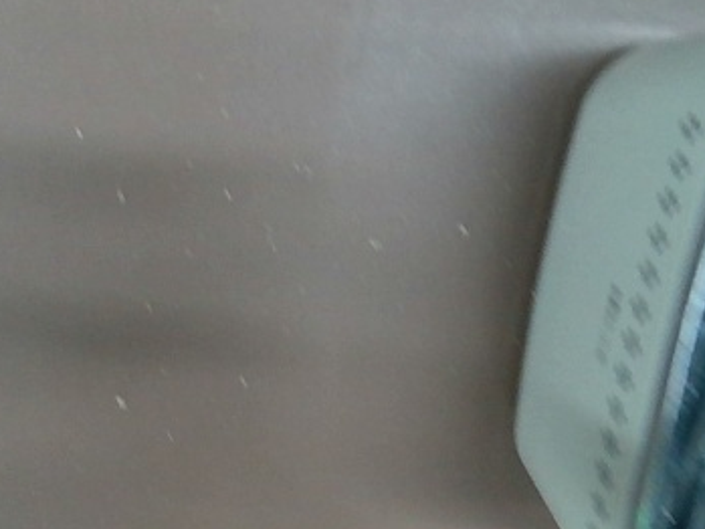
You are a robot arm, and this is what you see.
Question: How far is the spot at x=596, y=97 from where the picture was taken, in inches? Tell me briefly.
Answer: From where the picture was taken, the spot at x=596, y=97 is about 15.5 in away.

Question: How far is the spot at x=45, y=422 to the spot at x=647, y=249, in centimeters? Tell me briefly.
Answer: The distance of the spot at x=45, y=422 from the spot at x=647, y=249 is about 33.7 cm.

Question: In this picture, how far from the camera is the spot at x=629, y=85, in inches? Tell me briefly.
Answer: The spot at x=629, y=85 lies at roughly 14.2 in from the camera.

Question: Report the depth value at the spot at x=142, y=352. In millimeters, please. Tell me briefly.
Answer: The spot at x=142, y=352 sits 439 mm from the camera.

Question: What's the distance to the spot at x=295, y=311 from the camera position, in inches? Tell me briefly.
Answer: The distance between the lens and the spot at x=295, y=311 is 17.3 in.

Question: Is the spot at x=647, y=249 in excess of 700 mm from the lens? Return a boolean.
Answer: false

